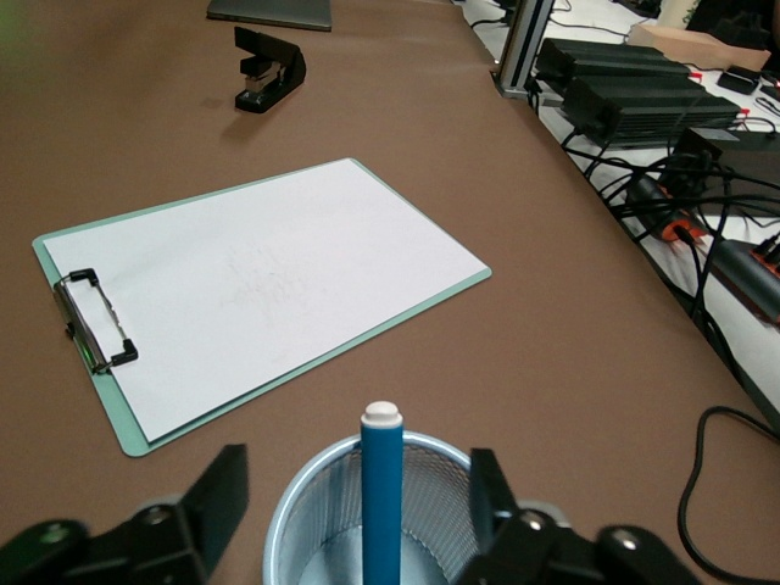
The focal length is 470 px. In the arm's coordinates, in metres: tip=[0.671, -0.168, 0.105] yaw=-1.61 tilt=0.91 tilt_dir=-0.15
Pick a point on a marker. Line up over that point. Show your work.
Marker: pixel (382, 500)
Going straight down, the gripper lands at: (360, 474)
Error right in the image ≈ 0.009 m
Error up in the image ≈ -0.006 m
Image right, in the arm's axes = (cos(yaw), sin(yaw)) = (cos(-1.61), sin(-1.61)) = (-0.039, -0.999)
Image up, in the arm's axes = (-sin(yaw), cos(yaw)) = (0.999, -0.039)
Move = error right × image right + error up × image up = 0.009 × (-0.039, -0.999) + (-0.006) × (0.999, -0.039) = (-0.006, -0.009) m
New position = tip + move = (0.671, -0.168) + (-0.006, -0.009) = (0.665, -0.177) m
Distance to move = √((-0.006)² + (-0.009)²) = 0.011 m
Already lined up (within 0.02 m)? 0.011 < 0.02, so yes
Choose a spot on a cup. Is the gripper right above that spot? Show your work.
Cup: pixel (304, 505)
Going straight down, the gripper lands at: (360, 474)
Error right in the image ≈ -0.019 m
Error up in the image ≈ -0.003 m
Image right, in the arm's axes = (cos(yaw), sin(yaw)) = (cos(-1.61), sin(-1.61)) = (-0.039, -0.999)
Image up, in the arm's axes = (-sin(yaw), cos(yaw)) = (0.999, -0.039)
Move = error right × image right + error up × image up = -0.019 × (-0.039, -0.999) + (-0.003) × (0.999, -0.039) = (-0.002, 0.019) m
New position = tip + move = (0.671, -0.168) + (-0.002, 0.019) = (0.669, -0.149) m
Distance to move = √((-0.002)² + 0.019²) = 0.019 m
Lined up (within 0.02 m)? 0.019 < 0.02, so yes
